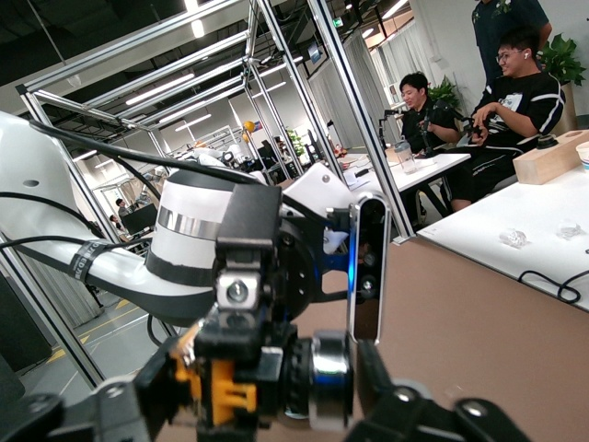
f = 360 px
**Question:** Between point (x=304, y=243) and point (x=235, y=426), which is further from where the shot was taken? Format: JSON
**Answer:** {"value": "point (x=304, y=243)"}

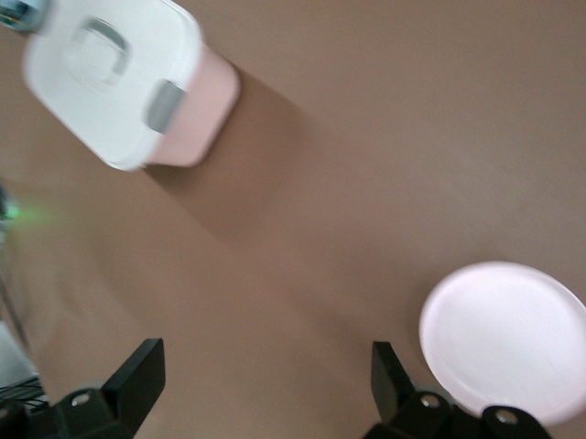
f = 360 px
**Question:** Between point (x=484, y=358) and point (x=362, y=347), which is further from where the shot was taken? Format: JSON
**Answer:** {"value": "point (x=362, y=347)"}

